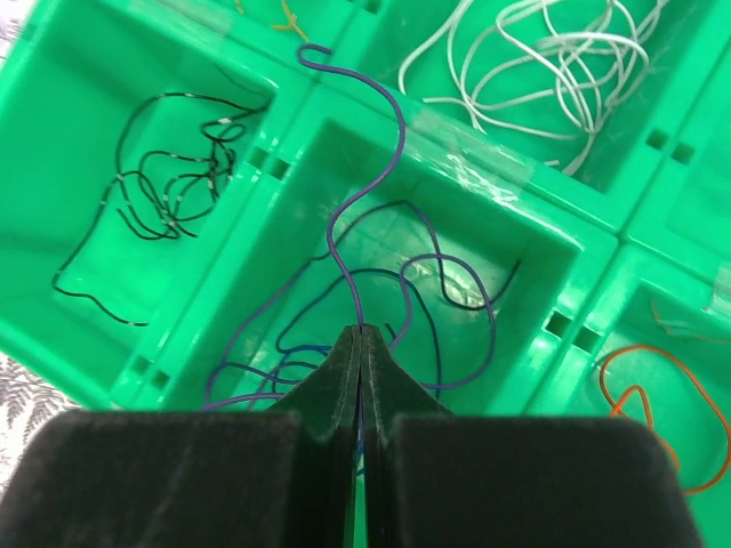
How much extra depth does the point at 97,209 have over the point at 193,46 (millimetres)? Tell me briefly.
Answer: That's about 79 millimeters.
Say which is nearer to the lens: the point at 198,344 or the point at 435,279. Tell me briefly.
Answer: Looks like the point at 198,344.
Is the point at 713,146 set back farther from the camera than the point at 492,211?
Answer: yes
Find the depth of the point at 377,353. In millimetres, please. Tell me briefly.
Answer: Its depth is about 114 millimeters.
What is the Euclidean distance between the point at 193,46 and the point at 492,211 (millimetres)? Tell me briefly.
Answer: 130 millimeters or so.
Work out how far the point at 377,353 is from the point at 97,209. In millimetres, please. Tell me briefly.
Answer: The distance is about 213 millimeters.
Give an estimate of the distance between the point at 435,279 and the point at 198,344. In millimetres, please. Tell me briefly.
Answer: 118 millimeters or so.
